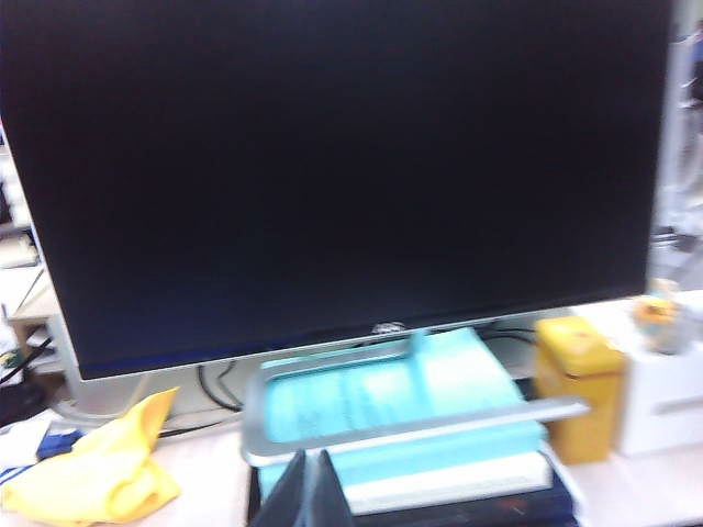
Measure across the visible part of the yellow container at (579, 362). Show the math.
True size ≈ 15.1 cm
Edges: (577, 463), (581, 318)
Apparent size = √((581 − 577)² + (463 − 318)²) = 145 px
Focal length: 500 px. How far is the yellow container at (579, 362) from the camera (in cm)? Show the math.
Depth = focal length × true size ÷ apparent size = 500 × 15.1 ÷ 145 = 52.1 cm
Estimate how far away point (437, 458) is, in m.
0.445
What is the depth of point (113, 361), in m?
0.429
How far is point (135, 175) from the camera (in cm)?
37.9
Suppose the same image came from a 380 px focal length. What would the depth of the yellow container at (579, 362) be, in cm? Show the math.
Depth = focal length × true size ÷ apparent size = 380 × 15.1 ÷ 145 = 39.6 cm
